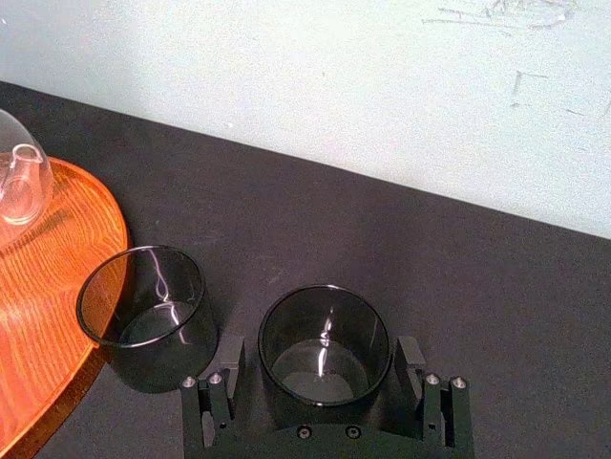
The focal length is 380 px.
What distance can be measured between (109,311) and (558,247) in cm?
34.1

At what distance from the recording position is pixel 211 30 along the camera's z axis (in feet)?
1.121

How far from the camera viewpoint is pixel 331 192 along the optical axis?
351mm

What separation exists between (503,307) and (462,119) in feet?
0.507

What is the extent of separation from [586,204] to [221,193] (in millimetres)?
319

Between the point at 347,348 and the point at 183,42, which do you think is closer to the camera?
the point at 347,348

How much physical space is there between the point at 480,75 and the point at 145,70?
0.332 m

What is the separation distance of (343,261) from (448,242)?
0.092 m

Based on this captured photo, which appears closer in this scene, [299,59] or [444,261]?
[444,261]

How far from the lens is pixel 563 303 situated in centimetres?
27.1

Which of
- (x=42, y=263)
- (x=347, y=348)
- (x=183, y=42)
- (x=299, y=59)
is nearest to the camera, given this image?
(x=347, y=348)

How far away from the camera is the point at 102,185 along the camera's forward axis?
0.322 m

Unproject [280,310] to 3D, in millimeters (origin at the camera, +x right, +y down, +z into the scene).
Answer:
(-15, 40, 202)

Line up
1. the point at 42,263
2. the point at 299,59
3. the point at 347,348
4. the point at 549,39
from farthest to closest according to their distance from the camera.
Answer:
the point at 299,59 → the point at 42,263 → the point at 549,39 → the point at 347,348

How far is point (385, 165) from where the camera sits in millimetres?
366

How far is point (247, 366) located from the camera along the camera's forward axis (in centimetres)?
23.1

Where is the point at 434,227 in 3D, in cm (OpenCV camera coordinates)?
(10.9, -0.7, 32.3)

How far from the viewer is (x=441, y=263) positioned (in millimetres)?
294

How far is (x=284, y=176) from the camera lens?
14.40 inches

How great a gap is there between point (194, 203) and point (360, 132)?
0.166 m

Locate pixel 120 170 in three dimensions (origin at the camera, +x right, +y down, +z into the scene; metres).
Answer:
(-0.185, -0.064, 0.369)

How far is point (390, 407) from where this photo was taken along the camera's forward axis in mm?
216
